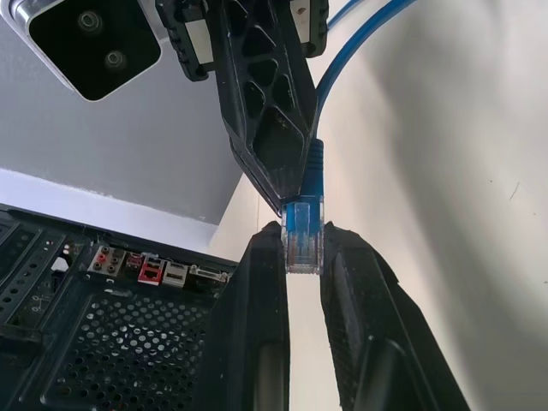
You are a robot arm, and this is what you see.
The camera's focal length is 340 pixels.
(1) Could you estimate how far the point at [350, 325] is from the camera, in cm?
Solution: 6.6cm
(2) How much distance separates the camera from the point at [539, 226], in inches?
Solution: 4.4in
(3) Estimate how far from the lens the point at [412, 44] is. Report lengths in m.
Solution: 0.219m
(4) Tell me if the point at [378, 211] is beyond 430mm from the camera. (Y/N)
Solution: N
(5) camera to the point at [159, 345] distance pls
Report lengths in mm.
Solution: 259mm
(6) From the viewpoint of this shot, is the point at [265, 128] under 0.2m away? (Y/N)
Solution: Y
